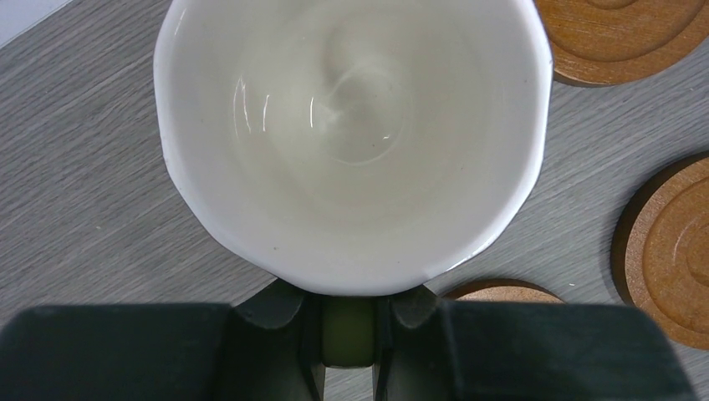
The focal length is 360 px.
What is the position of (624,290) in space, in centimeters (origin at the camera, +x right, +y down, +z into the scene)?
(14.8, 4.8, 19.6)

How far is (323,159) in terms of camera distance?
0.12 metres

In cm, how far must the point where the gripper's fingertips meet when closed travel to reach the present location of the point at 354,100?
5.9

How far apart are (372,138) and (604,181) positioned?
148 mm

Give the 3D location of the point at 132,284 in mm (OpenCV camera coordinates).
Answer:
(-132, 49, 213)

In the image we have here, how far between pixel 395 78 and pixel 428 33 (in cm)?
1.9

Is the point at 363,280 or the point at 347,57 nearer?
the point at 363,280

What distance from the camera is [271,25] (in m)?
0.10

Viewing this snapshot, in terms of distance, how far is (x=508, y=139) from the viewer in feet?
0.28

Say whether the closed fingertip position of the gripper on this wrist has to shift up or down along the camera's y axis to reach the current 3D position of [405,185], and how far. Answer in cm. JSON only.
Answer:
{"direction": "up", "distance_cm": 2.3}

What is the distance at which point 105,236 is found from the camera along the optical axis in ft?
0.68

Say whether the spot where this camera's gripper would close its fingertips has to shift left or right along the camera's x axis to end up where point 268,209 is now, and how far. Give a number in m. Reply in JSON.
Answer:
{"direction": "left", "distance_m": 0.020}

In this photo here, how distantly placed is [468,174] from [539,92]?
25 millimetres

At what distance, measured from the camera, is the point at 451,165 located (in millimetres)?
97

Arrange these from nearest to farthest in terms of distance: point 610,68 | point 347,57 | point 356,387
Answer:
point 347,57 < point 610,68 < point 356,387

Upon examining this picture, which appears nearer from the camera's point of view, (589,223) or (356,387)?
(589,223)

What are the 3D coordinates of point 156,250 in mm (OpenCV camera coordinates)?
(-115, 28, 209)

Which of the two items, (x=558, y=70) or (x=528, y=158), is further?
(x=558, y=70)

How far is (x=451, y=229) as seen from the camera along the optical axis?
88mm

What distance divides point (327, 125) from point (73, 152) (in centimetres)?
16.7

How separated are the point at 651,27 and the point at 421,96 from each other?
0.483 ft

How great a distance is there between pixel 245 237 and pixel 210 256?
13.8 centimetres

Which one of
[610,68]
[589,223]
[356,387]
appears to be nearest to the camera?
[610,68]

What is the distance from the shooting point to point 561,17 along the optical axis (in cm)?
17.2

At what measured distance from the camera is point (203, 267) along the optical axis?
21.0 centimetres

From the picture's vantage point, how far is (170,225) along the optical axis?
206 millimetres

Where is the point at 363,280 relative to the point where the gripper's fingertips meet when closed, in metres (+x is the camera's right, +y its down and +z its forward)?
(0.005, 0.000, -0.065)
